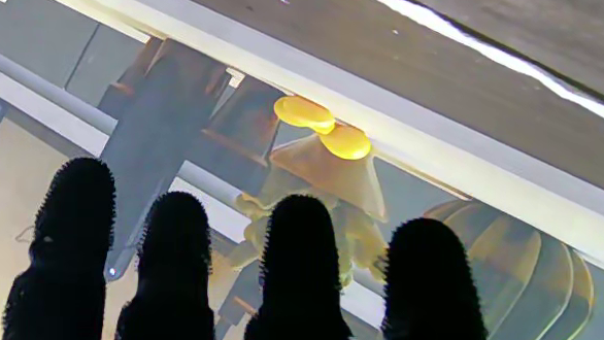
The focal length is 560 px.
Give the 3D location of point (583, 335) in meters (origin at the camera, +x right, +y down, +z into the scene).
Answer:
(0.193, 0.116, 0.475)

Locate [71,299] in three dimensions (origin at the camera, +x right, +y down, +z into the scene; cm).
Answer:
(-4.2, 2.4, 9.8)

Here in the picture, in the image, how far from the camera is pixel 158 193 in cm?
52.7

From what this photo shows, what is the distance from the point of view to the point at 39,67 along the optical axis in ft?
1.835

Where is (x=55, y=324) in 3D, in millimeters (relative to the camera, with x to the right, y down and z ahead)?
(-43, 27, 93)

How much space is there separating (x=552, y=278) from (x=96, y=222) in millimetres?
437

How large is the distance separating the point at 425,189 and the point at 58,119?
0.359 meters

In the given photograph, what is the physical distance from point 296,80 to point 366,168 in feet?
0.308

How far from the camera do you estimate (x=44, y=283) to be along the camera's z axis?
0.098 m

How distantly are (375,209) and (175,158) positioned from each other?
182 mm

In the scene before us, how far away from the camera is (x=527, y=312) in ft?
1.578

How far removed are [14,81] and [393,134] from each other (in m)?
0.395

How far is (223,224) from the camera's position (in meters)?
0.517

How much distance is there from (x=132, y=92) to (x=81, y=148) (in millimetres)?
80

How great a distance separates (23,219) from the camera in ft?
1.815

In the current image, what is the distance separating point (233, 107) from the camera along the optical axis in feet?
1.700

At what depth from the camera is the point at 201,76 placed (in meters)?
0.526

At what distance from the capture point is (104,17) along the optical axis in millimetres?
549
